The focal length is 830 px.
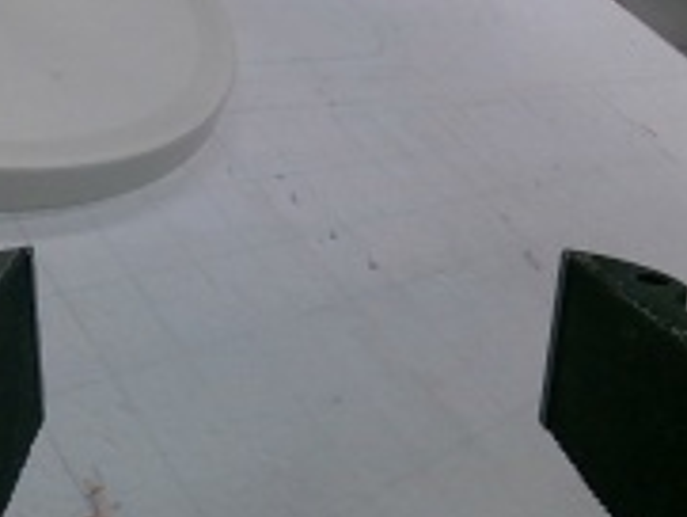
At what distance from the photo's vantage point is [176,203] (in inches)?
8.58

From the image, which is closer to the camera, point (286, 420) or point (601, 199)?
point (286, 420)

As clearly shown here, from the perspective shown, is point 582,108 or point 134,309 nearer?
point 134,309

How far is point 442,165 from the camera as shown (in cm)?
31.2

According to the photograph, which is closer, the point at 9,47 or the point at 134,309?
the point at 134,309

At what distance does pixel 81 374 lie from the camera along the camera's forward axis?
0.16m

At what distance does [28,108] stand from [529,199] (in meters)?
0.20

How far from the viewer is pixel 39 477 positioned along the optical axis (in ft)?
0.47

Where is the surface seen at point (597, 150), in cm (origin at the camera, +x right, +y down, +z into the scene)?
(11.5, -5.0, 40.4)

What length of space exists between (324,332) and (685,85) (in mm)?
432

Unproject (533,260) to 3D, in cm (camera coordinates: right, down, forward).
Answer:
(6.3, 0.1, 29.6)

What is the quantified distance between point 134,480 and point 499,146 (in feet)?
0.78

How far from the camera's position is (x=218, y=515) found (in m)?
0.16

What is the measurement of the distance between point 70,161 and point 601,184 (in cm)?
25.4

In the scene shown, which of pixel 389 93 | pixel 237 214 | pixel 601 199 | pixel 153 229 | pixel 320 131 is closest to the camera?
pixel 153 229

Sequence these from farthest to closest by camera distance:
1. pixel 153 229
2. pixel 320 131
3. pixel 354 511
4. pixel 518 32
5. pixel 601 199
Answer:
pixel 518 32 > pixel 601 199 > pixel 320 131 > pixel 153 229 > pixel 354 511

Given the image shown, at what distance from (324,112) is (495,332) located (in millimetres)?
101

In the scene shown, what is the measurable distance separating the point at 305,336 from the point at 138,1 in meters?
0.13

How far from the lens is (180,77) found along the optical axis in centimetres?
24.5

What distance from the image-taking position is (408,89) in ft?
1.14

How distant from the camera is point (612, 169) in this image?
0.39 metres

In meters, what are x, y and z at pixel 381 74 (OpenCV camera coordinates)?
(0.014, -0.075, 0.345)

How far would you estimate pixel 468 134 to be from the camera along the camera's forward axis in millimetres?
344
